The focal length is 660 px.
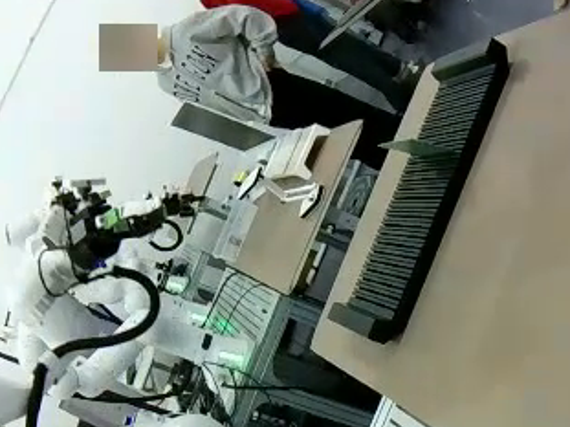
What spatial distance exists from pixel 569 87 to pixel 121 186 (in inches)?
188.58

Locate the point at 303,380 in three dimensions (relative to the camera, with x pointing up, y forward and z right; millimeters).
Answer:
(-583, 2270, 59)

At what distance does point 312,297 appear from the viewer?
2.24m

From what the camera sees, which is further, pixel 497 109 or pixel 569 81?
pixel 497 109

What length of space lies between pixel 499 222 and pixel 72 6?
4.97 m

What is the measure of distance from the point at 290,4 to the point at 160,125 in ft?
6.18

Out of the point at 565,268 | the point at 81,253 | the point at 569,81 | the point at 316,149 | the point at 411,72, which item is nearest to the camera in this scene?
the point at 565,268

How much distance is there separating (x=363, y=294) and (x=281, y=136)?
5.855ft

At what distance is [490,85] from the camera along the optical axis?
3.051 feet

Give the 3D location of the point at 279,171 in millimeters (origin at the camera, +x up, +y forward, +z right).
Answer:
(164, 2568, -23)

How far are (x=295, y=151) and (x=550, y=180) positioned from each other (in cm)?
180.5

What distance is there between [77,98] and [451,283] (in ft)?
15.64

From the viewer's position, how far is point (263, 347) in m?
2.11

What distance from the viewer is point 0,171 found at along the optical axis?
496.3 centimetres

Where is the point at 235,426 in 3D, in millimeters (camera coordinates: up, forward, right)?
(-686, 2076, -172)

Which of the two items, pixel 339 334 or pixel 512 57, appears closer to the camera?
pixel 512 57

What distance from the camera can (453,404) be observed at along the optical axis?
0.72m

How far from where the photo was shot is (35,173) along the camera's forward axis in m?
5.04

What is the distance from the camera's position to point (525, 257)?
71.3cm

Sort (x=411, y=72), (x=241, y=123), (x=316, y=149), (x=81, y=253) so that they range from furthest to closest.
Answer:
(x=411, y=72) > (x=241, y=123) > (x=316, y=149) > (x=81, y=253)

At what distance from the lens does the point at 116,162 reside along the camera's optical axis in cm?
522.9

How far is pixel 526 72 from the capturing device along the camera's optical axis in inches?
35.05

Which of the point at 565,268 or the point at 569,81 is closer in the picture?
the point at 565,268
